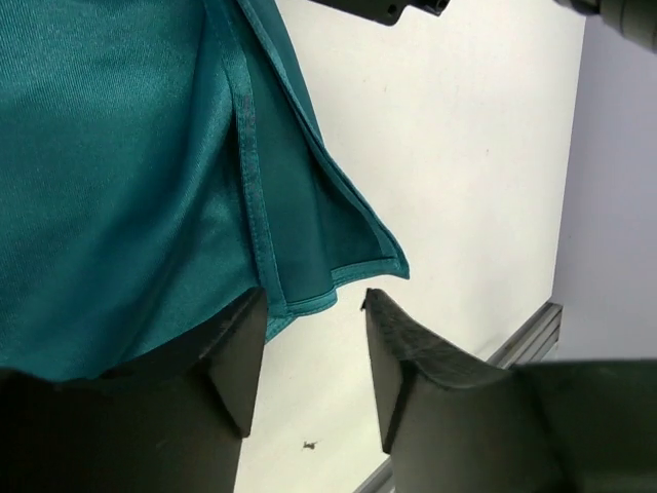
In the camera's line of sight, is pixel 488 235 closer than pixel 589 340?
Yes

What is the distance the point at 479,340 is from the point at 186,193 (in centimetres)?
12.0

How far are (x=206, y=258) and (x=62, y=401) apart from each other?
117 mm

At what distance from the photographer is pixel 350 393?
10.75 inches

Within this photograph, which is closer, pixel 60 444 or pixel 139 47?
pixel 60 444

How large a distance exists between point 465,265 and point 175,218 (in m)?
0.294

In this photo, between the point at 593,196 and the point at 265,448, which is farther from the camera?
the point at 593,196

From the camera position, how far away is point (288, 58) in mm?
181

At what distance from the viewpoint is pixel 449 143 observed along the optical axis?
318 mm

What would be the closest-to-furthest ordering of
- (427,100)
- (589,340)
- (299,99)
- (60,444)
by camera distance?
(60,444) < (299,99) < (427,100) < (589,340)

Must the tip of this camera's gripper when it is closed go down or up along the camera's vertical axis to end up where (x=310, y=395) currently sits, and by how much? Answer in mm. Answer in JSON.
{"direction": "down", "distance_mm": 70}

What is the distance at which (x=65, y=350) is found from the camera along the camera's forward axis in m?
0.138

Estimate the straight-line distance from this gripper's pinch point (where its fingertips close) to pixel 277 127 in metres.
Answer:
0.084

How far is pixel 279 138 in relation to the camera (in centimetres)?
18.6

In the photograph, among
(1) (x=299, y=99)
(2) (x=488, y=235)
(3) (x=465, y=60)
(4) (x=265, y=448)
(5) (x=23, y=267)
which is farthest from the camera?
(2) (x=488, y=235)

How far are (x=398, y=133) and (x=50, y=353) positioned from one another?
22.3 cm

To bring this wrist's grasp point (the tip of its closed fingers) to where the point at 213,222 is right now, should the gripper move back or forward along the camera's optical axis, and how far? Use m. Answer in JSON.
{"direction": "forward", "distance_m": 0.026}

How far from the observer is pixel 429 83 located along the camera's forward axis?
0.284m

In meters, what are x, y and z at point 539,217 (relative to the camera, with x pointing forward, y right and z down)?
(0.528, 0.275, -0.046)

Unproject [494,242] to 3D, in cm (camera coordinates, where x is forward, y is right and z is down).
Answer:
(42.4, 17.2, -1.0)

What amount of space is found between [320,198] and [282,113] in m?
0.050

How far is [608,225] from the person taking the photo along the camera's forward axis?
0.600m

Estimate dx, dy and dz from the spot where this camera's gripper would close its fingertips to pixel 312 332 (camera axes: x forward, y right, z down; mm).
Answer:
(84, -5, 30)

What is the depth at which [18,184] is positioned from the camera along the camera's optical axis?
0.123 m

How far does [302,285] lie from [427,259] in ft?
0.485

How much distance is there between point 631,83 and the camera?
1.770 ft

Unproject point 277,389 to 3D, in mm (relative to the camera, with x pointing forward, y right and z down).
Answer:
(220, -29, 75)
